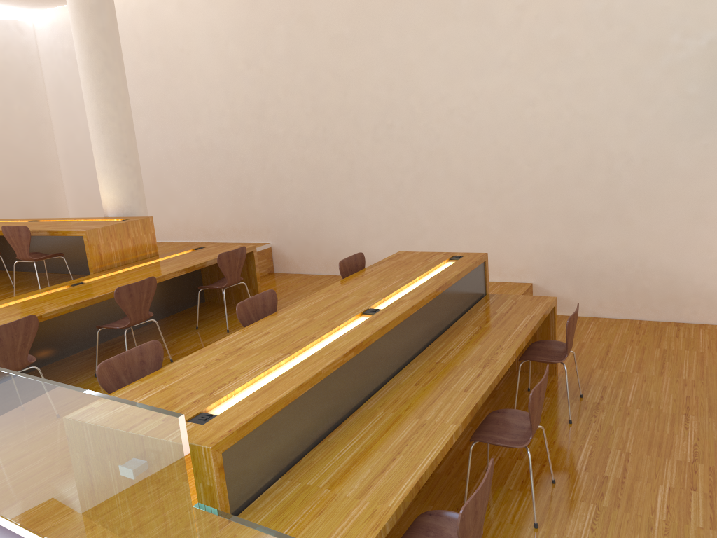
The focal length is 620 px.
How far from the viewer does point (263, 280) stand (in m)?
7.29

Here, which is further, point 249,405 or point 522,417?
point 522,417

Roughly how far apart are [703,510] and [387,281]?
2187 mm

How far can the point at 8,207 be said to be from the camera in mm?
8445

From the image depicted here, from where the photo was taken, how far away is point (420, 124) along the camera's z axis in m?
6.33

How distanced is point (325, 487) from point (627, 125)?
14.6 ft

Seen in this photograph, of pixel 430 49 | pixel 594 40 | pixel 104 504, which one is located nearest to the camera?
pixel 104 504

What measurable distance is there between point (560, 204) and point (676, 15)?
1.80 m

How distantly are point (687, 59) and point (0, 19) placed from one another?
331 inches

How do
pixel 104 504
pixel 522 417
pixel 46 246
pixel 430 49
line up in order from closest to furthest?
pixel 104 504 < pixel 522 417 < pixel 430 49 < pixel 46 246

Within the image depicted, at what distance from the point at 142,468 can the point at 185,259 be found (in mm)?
3688

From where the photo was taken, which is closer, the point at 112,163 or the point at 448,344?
the point at 448,344

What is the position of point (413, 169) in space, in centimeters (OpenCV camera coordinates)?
(57, -103, 648)

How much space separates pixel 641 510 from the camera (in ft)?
9.96

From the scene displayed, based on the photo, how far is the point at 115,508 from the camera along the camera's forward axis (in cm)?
232

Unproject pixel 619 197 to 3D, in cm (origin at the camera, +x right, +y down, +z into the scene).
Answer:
(235, -64, 559)

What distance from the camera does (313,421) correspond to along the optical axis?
271 cm

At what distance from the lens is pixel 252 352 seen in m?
3.03

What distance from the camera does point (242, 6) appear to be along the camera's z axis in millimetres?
7004

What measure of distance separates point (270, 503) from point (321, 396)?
57 centimetres

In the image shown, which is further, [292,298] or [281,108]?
[281,108]

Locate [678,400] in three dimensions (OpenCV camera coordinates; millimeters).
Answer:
(2124, 873, 4127)

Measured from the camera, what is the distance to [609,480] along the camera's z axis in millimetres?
3299
